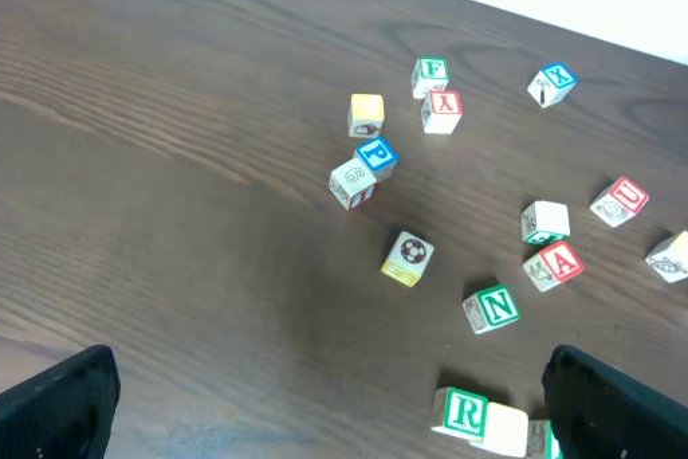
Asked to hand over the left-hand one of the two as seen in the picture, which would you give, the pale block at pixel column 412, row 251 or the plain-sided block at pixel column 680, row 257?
The pale block.
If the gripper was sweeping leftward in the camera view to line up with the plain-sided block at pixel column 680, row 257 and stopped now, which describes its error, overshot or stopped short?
Overshot.
